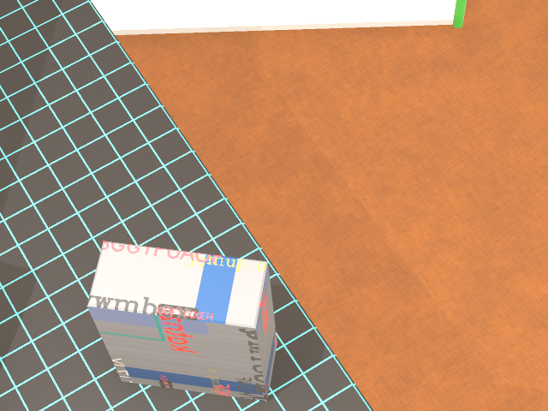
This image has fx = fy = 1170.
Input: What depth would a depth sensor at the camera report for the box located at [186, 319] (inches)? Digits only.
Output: 18.8
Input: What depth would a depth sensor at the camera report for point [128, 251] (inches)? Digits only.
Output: 19.3
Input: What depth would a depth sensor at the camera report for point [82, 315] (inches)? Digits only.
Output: 22.8
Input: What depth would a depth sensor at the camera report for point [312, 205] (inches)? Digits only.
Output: 63.0
